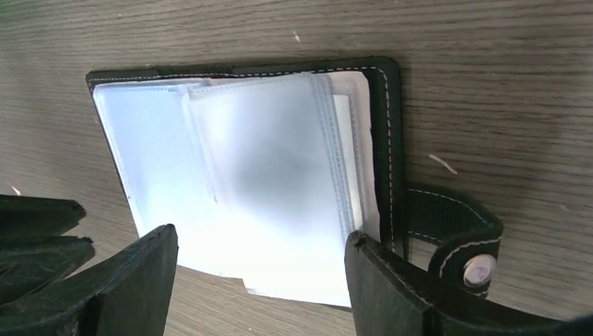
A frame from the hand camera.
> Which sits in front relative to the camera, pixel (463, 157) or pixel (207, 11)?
pixel (463, 157)
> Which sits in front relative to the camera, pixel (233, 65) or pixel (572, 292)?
pixel (572, 292)
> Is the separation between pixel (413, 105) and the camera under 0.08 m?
nope
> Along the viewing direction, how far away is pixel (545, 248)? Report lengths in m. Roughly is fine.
0.12 m
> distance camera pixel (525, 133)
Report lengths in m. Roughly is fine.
0.11 m
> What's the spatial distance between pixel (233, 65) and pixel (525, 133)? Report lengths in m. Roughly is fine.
0.10 m
